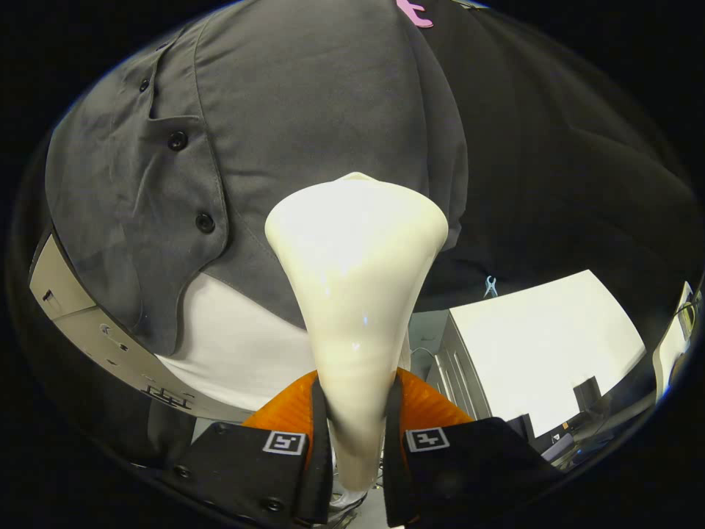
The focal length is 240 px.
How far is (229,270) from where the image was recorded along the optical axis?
0.184m

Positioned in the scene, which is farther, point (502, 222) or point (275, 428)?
point (502, 222)

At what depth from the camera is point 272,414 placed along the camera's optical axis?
0.081 meters

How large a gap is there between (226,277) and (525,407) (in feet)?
1.839

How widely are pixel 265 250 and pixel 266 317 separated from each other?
0.243ft

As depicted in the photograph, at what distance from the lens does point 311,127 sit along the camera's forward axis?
0.129m

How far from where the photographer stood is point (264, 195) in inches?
6.00

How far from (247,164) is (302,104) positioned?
59mm

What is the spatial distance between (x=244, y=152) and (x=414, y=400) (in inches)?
7.62

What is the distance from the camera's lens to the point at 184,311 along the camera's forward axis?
0.646 feet

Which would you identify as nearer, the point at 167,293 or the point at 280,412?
the point at 280,412

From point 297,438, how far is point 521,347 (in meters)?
0.549

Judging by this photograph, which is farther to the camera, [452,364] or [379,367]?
[452,364]

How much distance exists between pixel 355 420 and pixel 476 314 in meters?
0.491

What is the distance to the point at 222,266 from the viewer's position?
0.183 metres

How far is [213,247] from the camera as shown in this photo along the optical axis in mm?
169

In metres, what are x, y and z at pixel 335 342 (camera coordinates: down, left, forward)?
(0.044, 0.008, 0.112)

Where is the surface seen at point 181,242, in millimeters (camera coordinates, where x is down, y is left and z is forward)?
(-23, 143, 165)

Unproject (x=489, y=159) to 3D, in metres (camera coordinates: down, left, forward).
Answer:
(-0.507, -0.564, 0.792)

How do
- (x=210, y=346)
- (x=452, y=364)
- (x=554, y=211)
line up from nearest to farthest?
(x=210, y=346), (x=452, y=364), (x=554, y=211)

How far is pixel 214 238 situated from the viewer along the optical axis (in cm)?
16.4

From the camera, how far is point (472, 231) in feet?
3.470

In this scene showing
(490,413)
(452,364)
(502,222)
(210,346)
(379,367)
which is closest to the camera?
(379,367)
